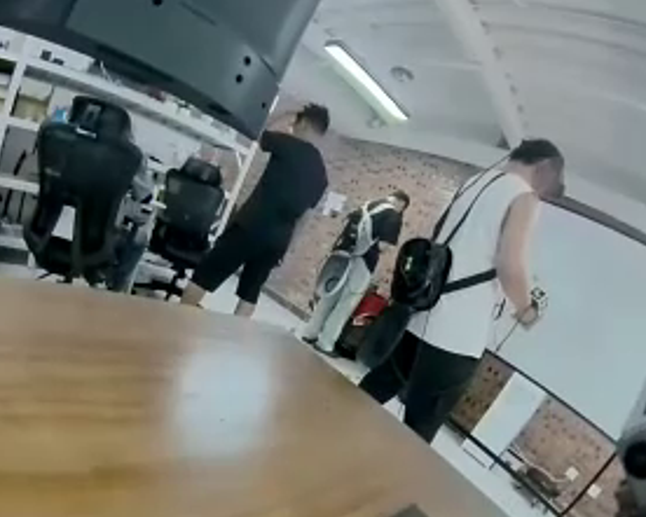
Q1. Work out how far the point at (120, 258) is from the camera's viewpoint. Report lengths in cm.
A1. 206 cm.

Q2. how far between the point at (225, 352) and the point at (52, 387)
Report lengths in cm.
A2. 18 cm.

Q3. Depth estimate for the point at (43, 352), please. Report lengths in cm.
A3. 18 cm.

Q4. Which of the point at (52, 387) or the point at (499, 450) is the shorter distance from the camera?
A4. The point at (52, 387).

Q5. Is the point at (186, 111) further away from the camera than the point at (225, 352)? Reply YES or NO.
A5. YES.

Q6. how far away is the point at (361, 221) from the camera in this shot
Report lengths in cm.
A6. 341 cm.

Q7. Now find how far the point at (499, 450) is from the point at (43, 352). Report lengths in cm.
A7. 346 cm.

